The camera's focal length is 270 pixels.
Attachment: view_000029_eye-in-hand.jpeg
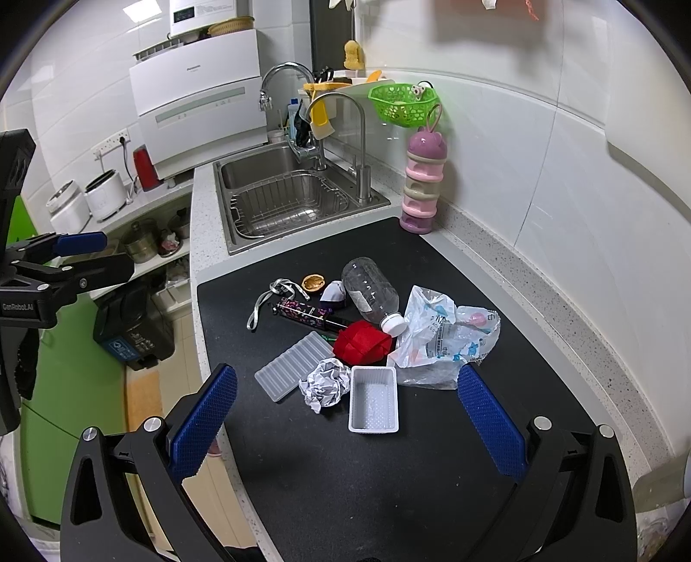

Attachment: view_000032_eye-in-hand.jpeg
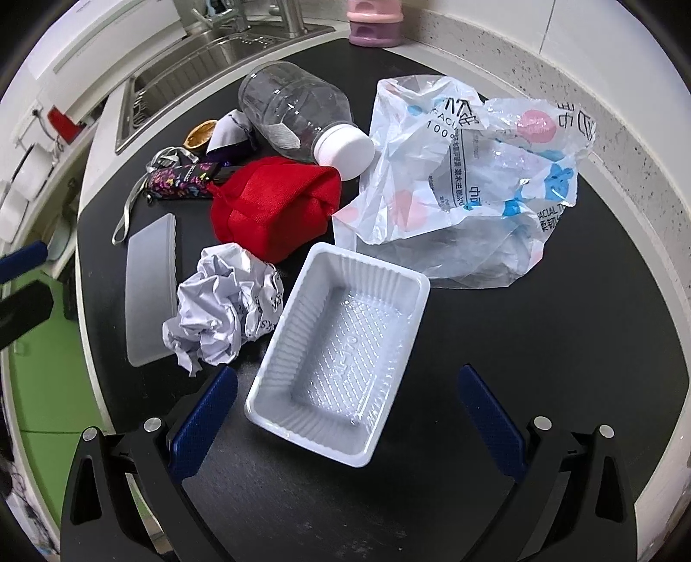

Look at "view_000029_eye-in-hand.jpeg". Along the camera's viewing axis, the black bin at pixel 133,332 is 100.5 cm out.
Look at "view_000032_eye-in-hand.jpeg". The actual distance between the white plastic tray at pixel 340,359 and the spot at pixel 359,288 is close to 3.7 cm.
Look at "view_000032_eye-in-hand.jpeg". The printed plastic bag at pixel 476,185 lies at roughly 11.5 cm from the camera.
